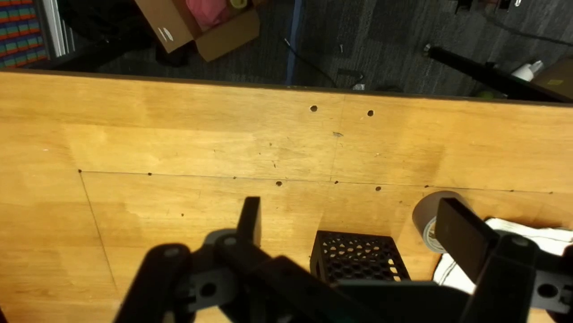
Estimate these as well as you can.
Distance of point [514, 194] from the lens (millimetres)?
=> Around 543mm.
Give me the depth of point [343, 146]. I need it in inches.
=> It's about 19.2in away.
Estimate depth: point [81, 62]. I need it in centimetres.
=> I'd estimate 75.7cm.
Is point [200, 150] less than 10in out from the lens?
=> No
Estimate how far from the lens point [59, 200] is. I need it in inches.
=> About 20.4in.
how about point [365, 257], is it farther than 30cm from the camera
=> Yes
